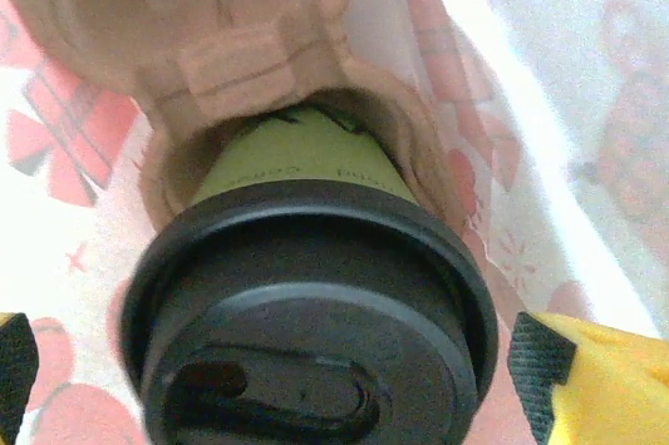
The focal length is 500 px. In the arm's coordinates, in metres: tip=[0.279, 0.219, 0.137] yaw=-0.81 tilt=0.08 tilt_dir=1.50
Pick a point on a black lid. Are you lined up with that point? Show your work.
Black lid: pixel (303, 312)
Spot straight below the gripper: (274, 334)
Offset right in the image ≈ 0.005 m
Offset up in the image ≈ 0.005 m
Image right, in the arm's axes = (cos(yaw), sin(yaw)) = (cos(-0.81), sin(-0.81)) = (0.689, -0.724)
Image up, in the arm's axes = (-sin(yaw), cos(yaw)) = (0.724, 0.689)
Move = offset right · image right + offset up · image up = 0.005 · (0.689, -0.724) + 0.005 · (0.724, 0.689) = (0.007, 0.000) m
New position = tip + move = (0.279, 0.219) + (0.007, 0.000) = (0.286, 0.219) m
Length of the move = √(0.007² + 0.000²) = 0.007 m
Lined up (within 0.02 m)? 0.007 < 0.02, so yes
